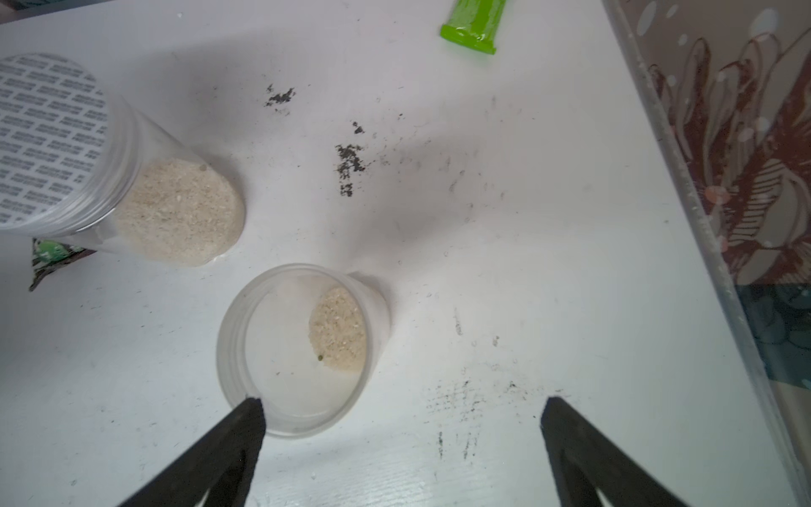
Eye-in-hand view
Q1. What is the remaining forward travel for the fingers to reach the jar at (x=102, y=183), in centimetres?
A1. 6.7

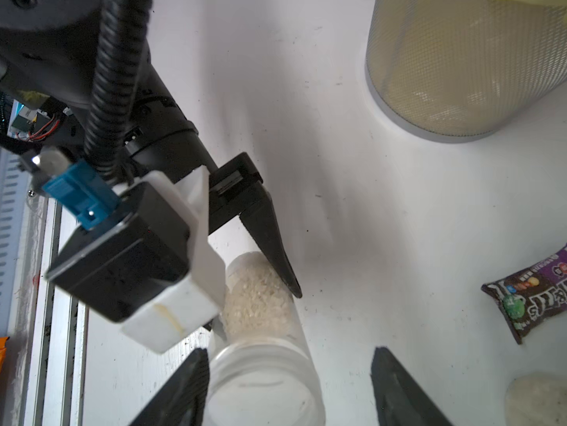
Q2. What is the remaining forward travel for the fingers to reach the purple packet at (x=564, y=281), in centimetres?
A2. 15.5

